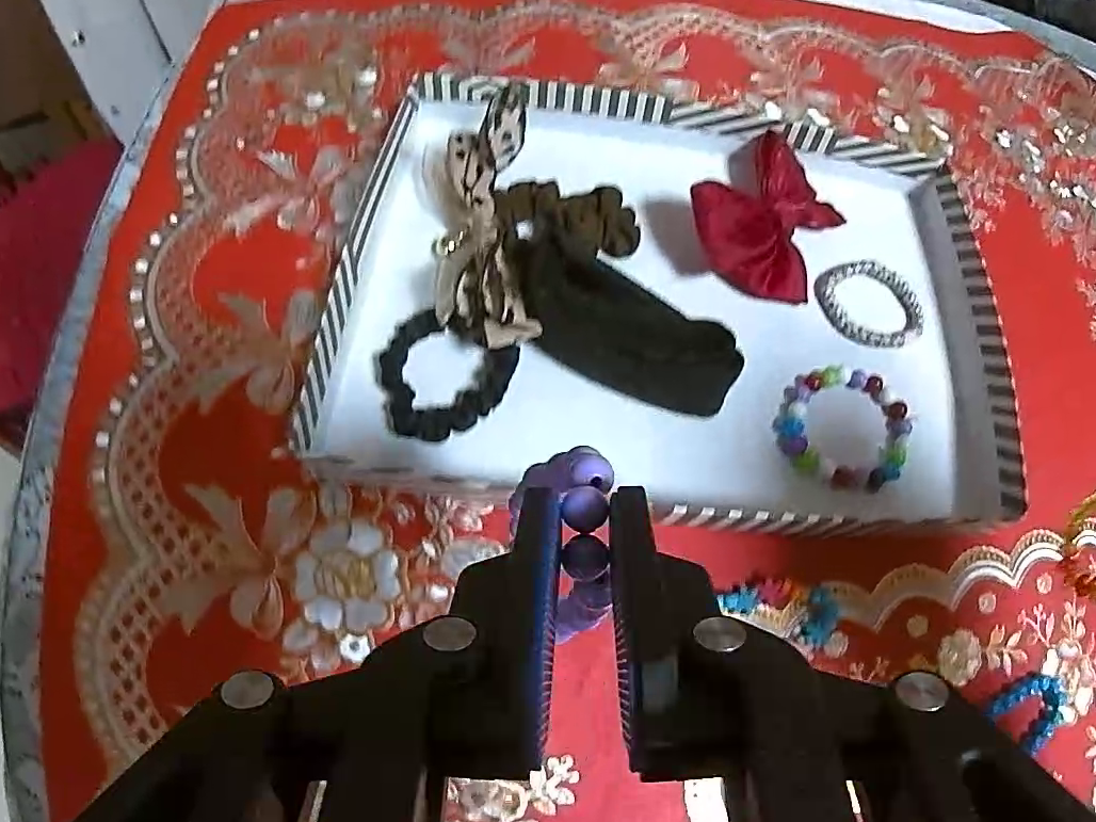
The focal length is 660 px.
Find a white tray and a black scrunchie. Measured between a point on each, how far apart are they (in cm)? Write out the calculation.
White tray: at (725, 471), depth ~ 28.7 cm
Black scrunchie: at (607, 327), depth ~ 27.4 cm
Gap across the image ~ 8.4 cm
Depth gap = 28.7 - 27.4 = 1.3 cm
Distance = sqrt(gap across the image**2 + depth gap**2) = sqrt(8.4**2 + 1.3**2) = 8.5 cm
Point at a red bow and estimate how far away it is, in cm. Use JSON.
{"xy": [743, 231], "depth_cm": 32.2}
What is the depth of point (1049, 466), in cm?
30.6
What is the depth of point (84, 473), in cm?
25.2
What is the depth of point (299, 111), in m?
0.38
